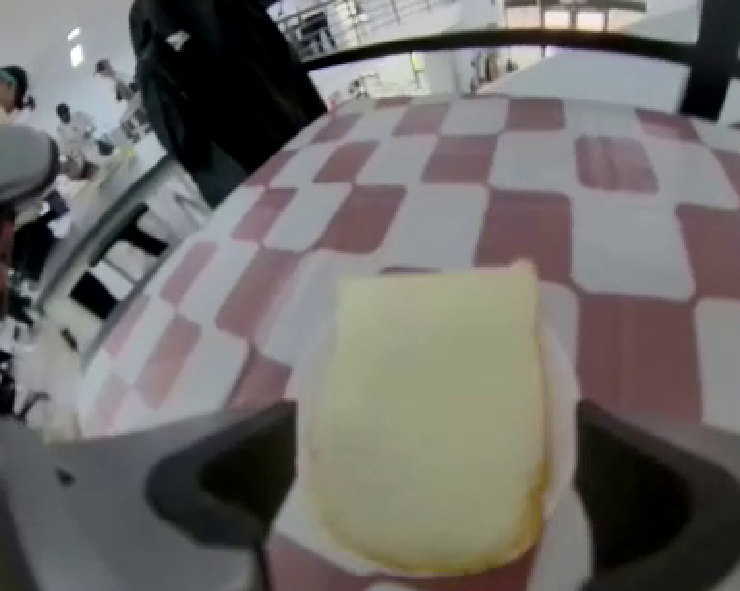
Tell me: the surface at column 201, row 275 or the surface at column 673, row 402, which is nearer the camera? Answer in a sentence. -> Comparing the surface at column 201, row 275 and the surface at column 673, row 402, the smaller distance from the camera belongs to the surface at column 673, row 402.
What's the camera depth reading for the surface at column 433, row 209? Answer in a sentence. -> Along the camera's viewing axis, the surface at column 433, row 209 is 219 mm out.
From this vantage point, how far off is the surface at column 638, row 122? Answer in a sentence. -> Relative to the camera, the surface at column 638, row 122 sits at a depth of 185 mm.
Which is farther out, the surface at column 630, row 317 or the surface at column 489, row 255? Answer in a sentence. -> Out of the surface at column 630, row 317 and the surface at column 489, row 255, the one further from the camera is the surface at column 489, row 255.
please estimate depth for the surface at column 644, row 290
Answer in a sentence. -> Measured from the camera, the surface at column 644, row 290 is 122 mm away.
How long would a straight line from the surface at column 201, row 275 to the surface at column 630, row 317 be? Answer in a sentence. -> The surface at column 630, row 317 lies at a distance from the surface at column 201, row 275 of about 364 mm.
